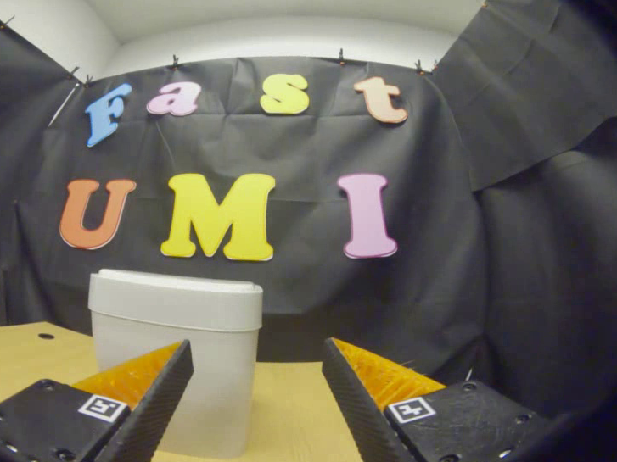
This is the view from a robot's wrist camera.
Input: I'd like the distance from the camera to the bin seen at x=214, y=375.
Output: 226 millimetres
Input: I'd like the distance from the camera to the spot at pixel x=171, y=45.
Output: 1287 millimetres
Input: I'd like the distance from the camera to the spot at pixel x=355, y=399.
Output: 94 millimetres
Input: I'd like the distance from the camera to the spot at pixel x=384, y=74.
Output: 945 millimetres
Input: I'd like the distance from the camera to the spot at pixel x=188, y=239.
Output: 763 millimetres
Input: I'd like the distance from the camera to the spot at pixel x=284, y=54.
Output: 1001 millimetres
